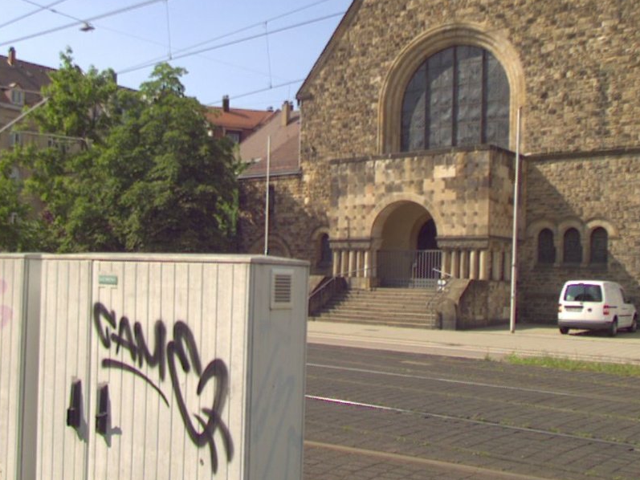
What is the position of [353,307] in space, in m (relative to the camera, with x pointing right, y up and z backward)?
(1.30, -2.73, -33.21)

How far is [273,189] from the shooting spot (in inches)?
1665

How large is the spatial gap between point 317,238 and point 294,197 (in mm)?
2591

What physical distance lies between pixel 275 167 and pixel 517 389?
1312 inches

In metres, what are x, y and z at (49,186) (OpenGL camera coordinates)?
(-14.66, 2.82, -41.98)

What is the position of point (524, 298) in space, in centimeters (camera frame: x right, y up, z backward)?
(826, -234, -3416)

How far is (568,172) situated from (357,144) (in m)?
10.1

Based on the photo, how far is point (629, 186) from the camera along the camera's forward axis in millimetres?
32274

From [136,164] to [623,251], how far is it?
72.6 feet

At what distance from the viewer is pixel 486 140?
36426mm

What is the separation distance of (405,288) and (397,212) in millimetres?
4236

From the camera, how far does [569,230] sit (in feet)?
111

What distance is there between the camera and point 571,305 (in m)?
28.1

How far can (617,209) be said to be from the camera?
3245 centimetres

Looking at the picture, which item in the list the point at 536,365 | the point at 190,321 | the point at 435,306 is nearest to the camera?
the point at 190,321

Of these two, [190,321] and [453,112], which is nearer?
[190,321]

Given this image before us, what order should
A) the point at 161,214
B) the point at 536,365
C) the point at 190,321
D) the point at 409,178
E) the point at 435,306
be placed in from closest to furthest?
the point at 190,321 < the point at 536,365 < the point at 435,306 < the point at 409,178 < the point at 161,214

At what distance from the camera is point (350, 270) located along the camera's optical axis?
3518cm

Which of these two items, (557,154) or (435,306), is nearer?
(435,306)

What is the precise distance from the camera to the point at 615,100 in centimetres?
3271

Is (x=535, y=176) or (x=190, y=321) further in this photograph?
(x=535, y=176)

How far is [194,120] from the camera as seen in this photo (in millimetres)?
39740

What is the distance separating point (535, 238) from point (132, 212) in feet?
61.6
